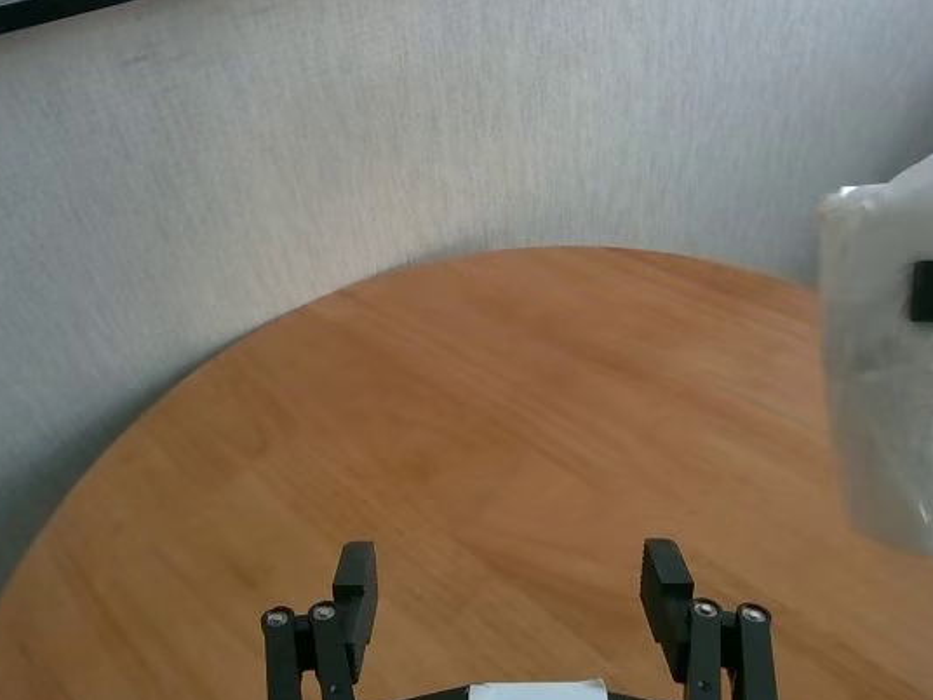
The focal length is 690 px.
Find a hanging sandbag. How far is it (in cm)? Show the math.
Pixel: (904, 380)
Endpoints: (876, 539), (910, 166)
Apparent span = sqrt((910 - 876)^2 + (539 - 166)^2) = 375 px
Actual span ≈ 12.8 cm
Distance from the camera = focal length * actual span / apparent span = 690 * 12.8 / 375 = 23.6 cm
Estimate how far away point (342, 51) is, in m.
0.45
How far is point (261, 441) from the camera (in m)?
0.44
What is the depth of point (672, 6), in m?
0.58
